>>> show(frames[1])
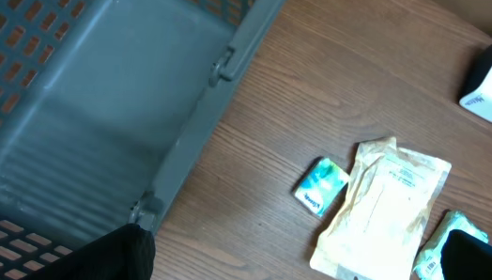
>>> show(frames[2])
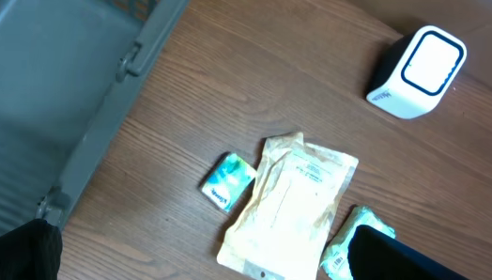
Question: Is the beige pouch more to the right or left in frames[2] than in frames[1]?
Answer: left

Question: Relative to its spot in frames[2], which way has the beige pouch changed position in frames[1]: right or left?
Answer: right

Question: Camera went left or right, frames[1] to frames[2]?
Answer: right

